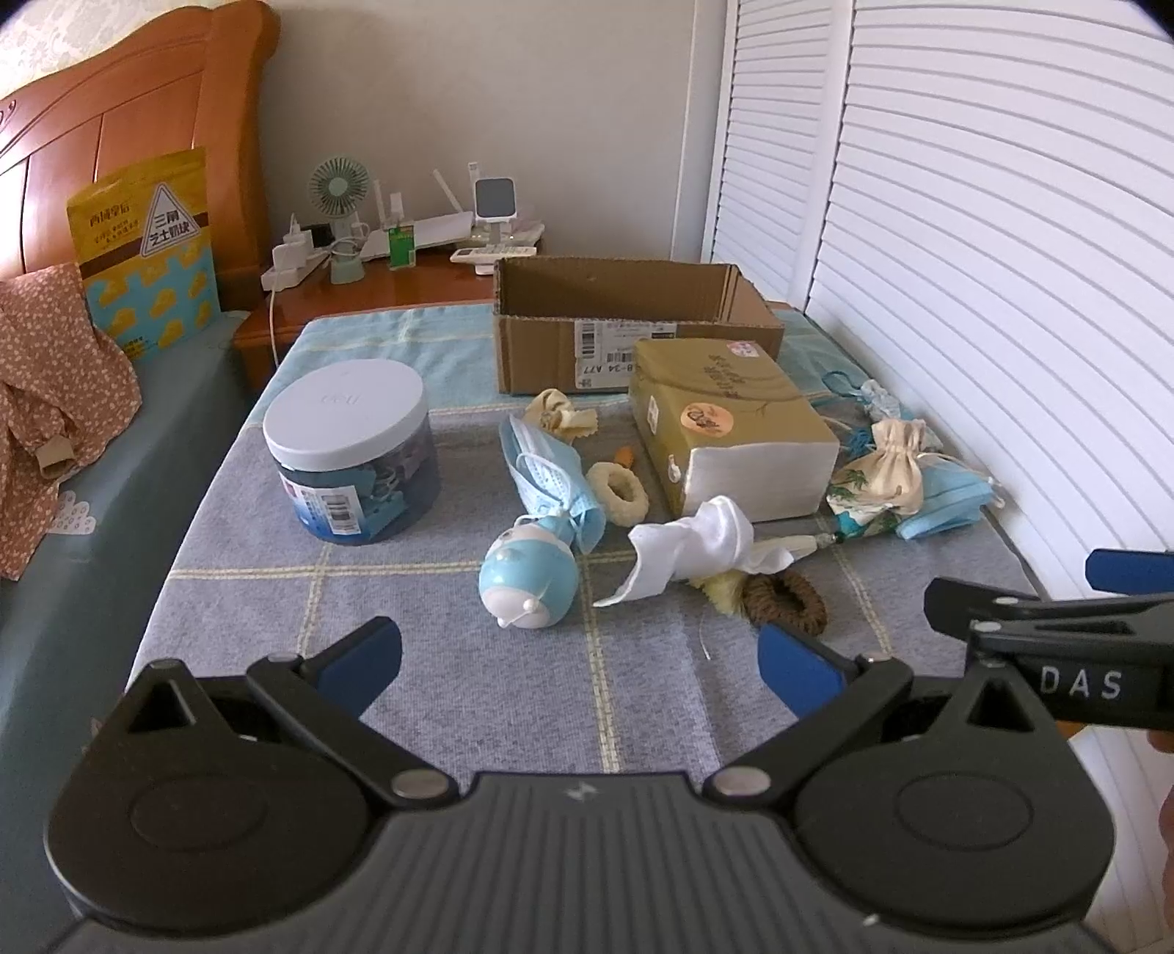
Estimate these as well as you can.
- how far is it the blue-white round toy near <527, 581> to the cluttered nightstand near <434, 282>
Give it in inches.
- 26.8 inches.
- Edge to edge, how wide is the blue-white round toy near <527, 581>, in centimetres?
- 4.4 centimetres.
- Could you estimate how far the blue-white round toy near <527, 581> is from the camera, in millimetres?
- 236 millimetres.
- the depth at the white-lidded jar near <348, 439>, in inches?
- 10.3 inches.
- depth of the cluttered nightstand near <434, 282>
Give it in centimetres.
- 77.5 centimetres.
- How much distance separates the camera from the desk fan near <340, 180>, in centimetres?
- 69.9 centimetres.
